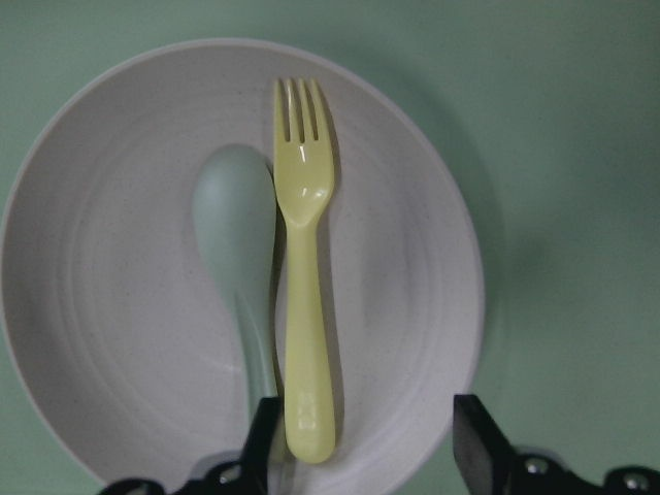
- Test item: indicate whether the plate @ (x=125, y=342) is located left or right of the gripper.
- left
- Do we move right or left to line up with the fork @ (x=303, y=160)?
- left
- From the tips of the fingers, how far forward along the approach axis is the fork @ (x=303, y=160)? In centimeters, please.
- 4.2 centimeters
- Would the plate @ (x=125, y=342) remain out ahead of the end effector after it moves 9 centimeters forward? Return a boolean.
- false
